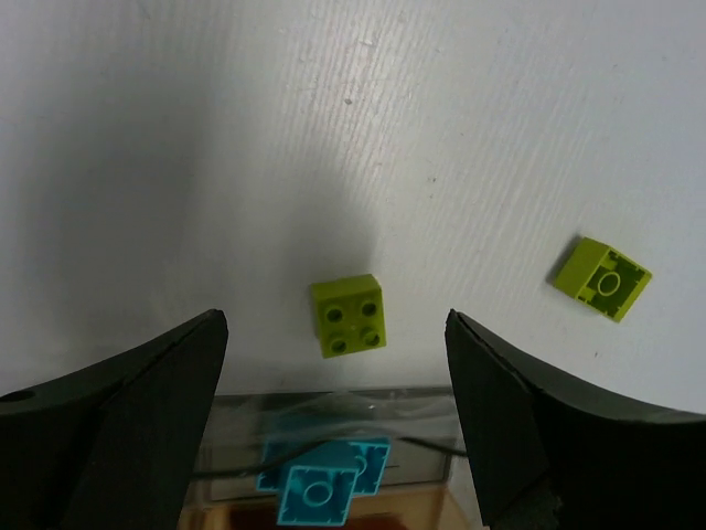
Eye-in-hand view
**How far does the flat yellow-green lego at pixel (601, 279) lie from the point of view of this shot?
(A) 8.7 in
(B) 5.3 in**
(A) 8.7 in

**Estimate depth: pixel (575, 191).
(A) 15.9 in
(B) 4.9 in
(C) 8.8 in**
(C) 8.8 in

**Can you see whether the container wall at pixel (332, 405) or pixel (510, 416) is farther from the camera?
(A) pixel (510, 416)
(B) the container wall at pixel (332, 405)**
(B) the container wall at pixel (332, 405)

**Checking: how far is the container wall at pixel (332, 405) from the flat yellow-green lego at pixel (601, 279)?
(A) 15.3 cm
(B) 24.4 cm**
(A) 15.3 cm

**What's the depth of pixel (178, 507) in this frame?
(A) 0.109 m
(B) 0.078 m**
(A) 0.109 m

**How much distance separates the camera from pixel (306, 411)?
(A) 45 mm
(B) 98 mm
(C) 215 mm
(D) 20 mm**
(C) 215 mm

